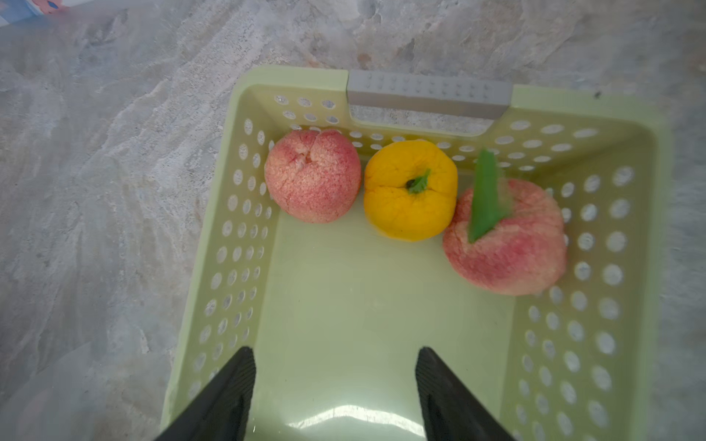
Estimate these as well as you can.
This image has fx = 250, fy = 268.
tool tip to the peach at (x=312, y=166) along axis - 0.095 m
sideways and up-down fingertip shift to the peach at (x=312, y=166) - left by 0.017 m, up by 0.045 m
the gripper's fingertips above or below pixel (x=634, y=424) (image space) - above
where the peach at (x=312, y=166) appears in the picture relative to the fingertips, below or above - above
